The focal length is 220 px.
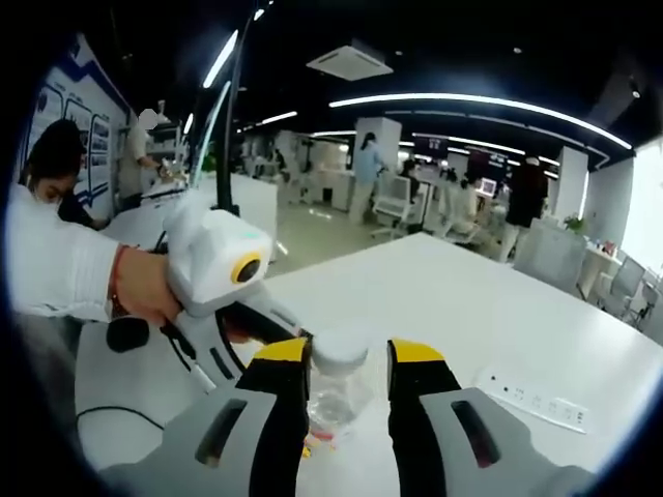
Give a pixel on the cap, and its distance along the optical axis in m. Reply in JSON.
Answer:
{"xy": [339, 350], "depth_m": 0.097}

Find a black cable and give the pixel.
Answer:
(113, 407)

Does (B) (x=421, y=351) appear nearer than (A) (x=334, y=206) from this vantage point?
Yes

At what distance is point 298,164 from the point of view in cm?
490.0

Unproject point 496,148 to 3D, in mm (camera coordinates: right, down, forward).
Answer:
(3389, -2052, 3646)

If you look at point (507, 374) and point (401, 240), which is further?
point (401, 240)

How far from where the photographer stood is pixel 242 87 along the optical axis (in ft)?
11.065

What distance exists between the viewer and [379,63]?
2.258 meters

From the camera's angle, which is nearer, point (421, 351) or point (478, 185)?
point (421, 351)

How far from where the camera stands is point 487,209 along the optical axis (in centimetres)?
232.5

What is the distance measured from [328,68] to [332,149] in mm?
2278

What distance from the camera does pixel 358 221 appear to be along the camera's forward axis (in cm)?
353.7

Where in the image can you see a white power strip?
(534,399)

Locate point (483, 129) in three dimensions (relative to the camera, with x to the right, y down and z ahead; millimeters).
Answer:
(3150, -2511, 3720)

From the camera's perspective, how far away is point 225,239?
0.382ft

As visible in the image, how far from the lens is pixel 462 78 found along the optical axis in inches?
90.25

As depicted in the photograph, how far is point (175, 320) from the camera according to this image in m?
0.118

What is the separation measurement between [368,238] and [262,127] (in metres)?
3.783

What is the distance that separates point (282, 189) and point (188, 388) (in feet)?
15.406

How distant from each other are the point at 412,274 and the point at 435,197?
291.1cm
